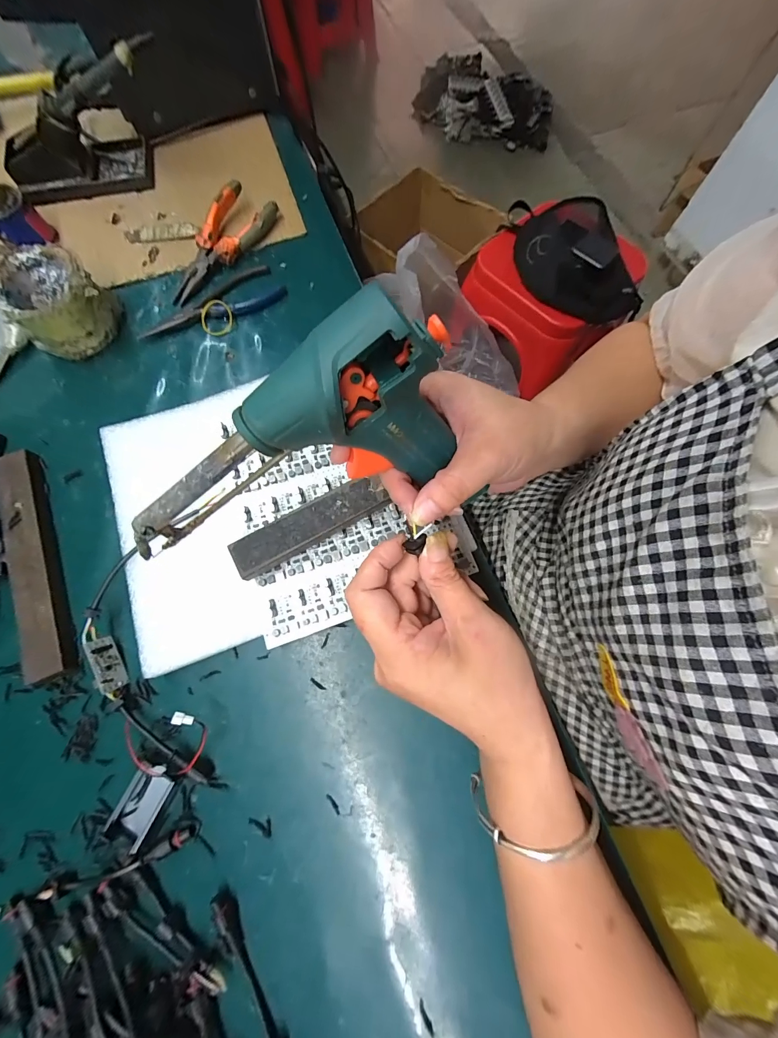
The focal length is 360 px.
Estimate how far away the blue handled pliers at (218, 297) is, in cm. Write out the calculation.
Opposite edges: (146, 339), (282, 285)
Real size across the view ≈ 15.6 cm
Apparent size = √((282 − 146)² + (339 − 285)²) = 146 px
Depth = focal length × real size / apparent size = 360 × 15.6 / 146 = 38.5 cm
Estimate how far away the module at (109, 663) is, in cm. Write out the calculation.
Opposite edges: (93, 638), (114, 699)
Real size across the view ≈ 5.0 cm
Apparent size = √((114 − 93)² + (699 − 638)²) = 65 px
Depth = focal length × real size / apparent size = 360 × 5.0 / 65 = 27.7 cm
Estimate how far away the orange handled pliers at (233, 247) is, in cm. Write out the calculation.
Opposite edges: (275, 201), (174, 306)
Real size across the view ≈ 16.0 cm
Apparent size = √((275 − 174)² + (306 − 201)²) = 146 px
Depth = focal length × real size / apparent size = 360 × 16.0 / 146 = 39.5 cm
